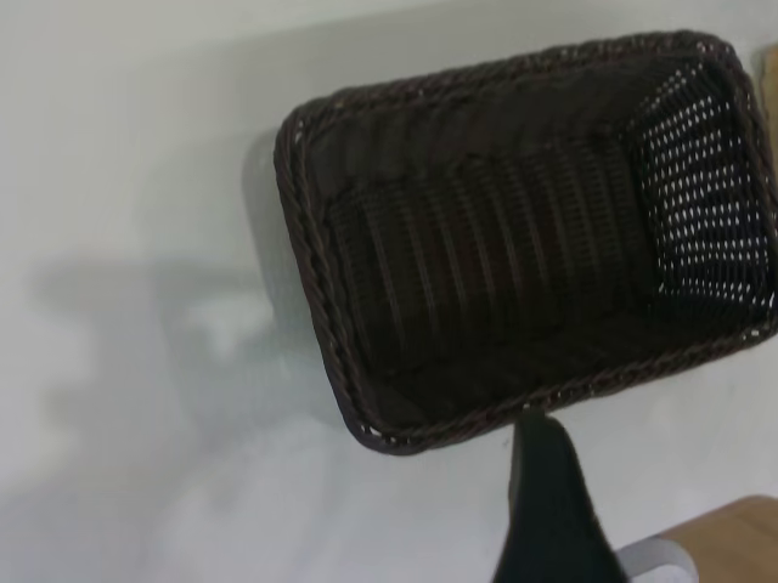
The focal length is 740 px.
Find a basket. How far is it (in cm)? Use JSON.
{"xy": [539, 230], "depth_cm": 51.1}
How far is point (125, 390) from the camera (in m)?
0.452
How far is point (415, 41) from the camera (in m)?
0.513
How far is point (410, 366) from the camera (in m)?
0.484
